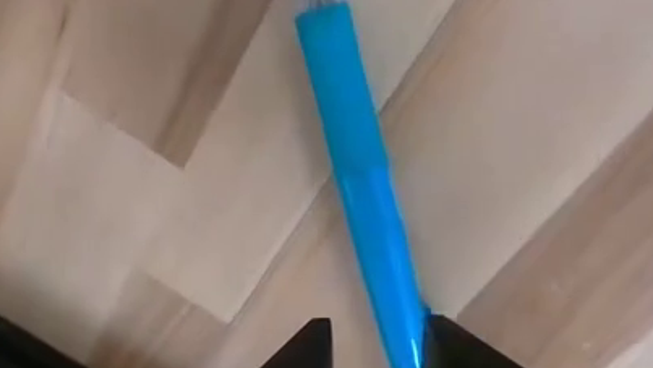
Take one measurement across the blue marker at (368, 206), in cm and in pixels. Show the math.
Physical size ≈ 1.4 cm
Opposite edges: (342, 213), (397, 199)
Apparent size = √((397 − 342)² + (213 − 199)²) = 57 px
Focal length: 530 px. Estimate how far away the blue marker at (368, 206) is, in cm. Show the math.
Distance = focal length × physical size / apparent size = 530 × 1.4 / 57 = 13.0 cm
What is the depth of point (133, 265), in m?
0.163
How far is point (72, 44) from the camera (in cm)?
13.7
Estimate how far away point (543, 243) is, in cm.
13.9
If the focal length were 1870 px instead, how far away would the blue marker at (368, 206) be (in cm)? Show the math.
Distance = focal length × physical size / apparent size = 1870 × 1.4 / 57 = 45.9 cm
